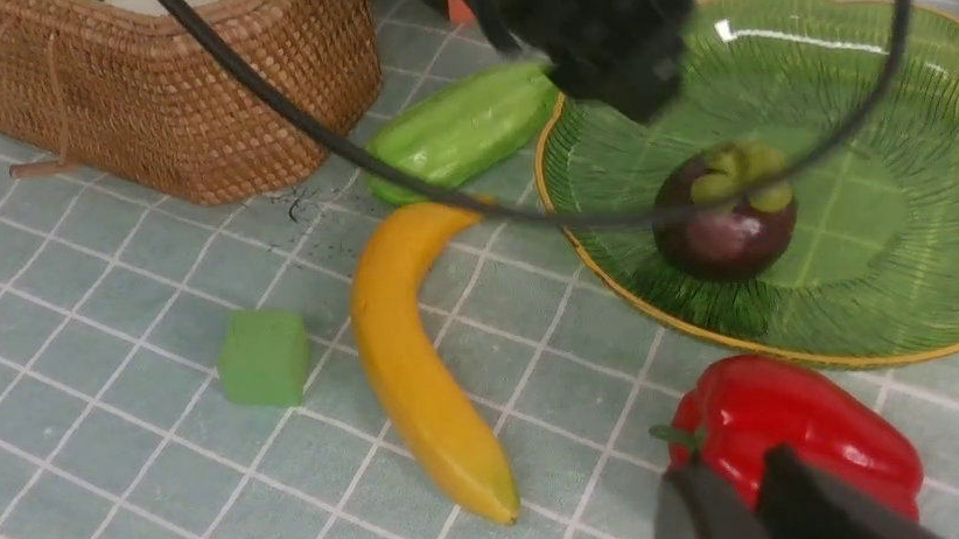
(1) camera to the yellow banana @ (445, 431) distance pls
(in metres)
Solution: 0.459 metres.
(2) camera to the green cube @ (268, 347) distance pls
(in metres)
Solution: 0.499 metres.
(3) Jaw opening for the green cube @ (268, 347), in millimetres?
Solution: 44 millimetres.
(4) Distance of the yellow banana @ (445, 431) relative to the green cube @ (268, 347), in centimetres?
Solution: 9.5 centimetres.
